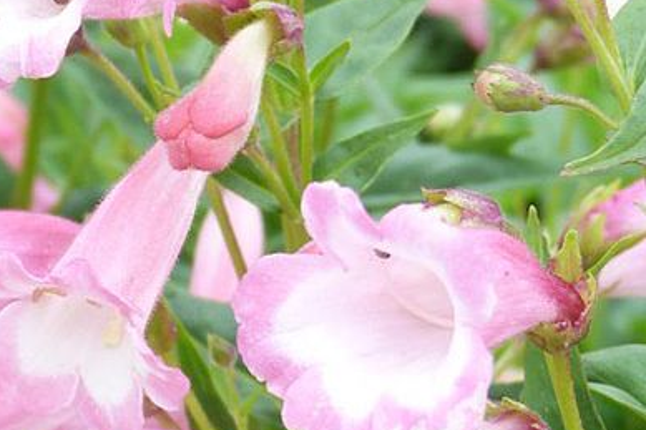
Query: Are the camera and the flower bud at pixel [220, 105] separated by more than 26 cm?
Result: yes
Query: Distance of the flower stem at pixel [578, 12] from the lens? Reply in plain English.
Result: It's 34.7 cm away.
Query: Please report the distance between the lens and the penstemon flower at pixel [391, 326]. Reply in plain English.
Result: Estimated at 34.9 cm.
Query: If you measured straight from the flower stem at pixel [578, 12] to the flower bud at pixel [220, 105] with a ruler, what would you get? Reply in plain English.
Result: About 4.5 cm apart.
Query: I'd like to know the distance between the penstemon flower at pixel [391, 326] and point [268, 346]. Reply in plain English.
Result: That's roughly 2.1 cm.
